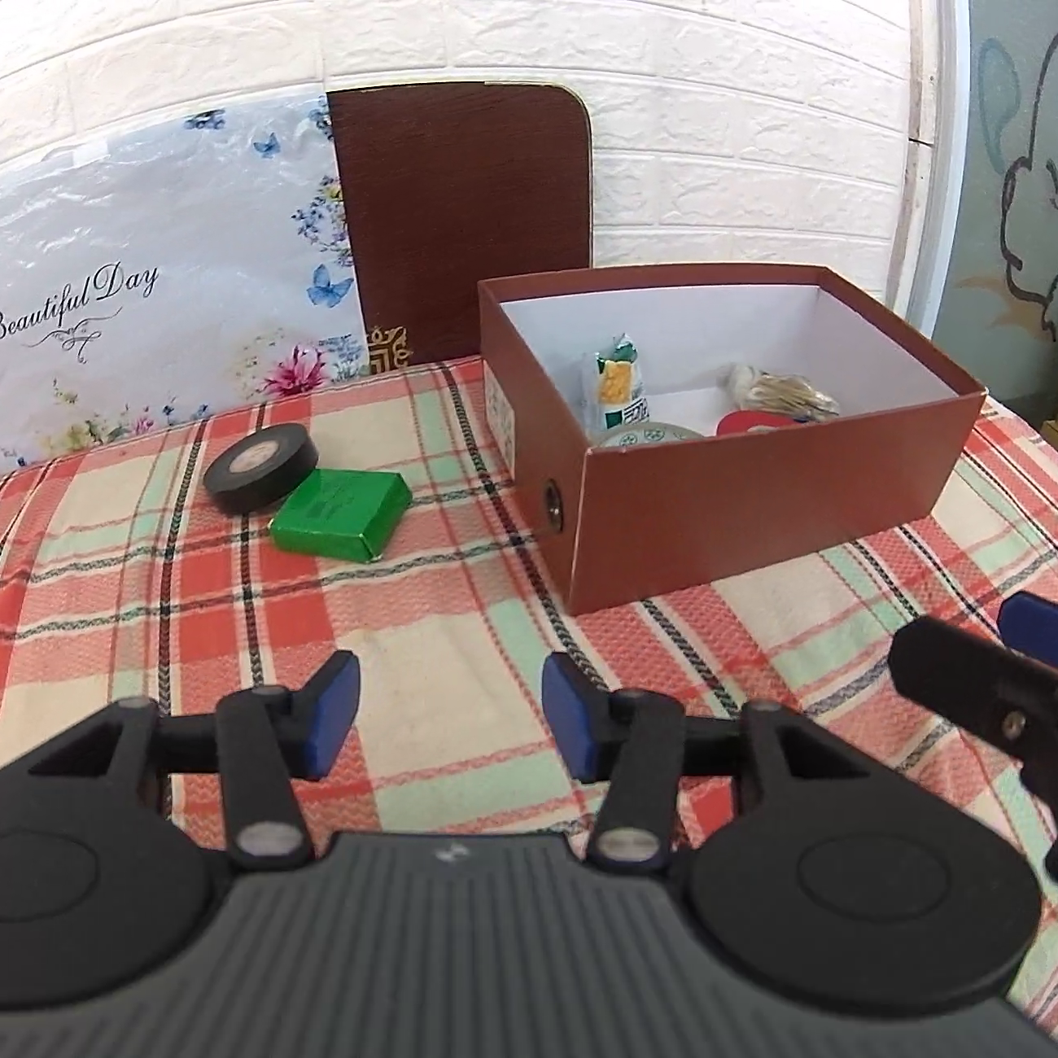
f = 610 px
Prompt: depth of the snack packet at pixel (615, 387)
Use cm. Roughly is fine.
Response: 34 cm

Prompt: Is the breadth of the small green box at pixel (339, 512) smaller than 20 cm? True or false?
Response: True

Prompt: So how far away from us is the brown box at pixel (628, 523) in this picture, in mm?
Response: 242 mm

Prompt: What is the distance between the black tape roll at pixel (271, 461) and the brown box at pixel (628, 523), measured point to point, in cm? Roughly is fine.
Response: 21 cm

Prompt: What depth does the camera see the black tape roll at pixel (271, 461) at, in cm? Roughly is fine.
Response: 34 cm

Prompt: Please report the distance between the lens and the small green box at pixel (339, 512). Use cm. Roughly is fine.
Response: 32 cm

